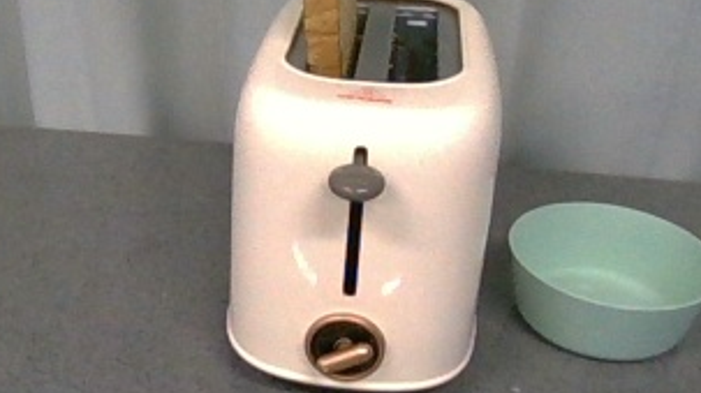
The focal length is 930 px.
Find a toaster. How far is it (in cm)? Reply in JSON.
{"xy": [366, 172], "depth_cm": 39.1}
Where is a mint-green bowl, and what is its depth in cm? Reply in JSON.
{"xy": [614, 283], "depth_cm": 58.1}
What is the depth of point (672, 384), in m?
0.50
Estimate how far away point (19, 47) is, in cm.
76.3
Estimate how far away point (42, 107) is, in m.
0.78
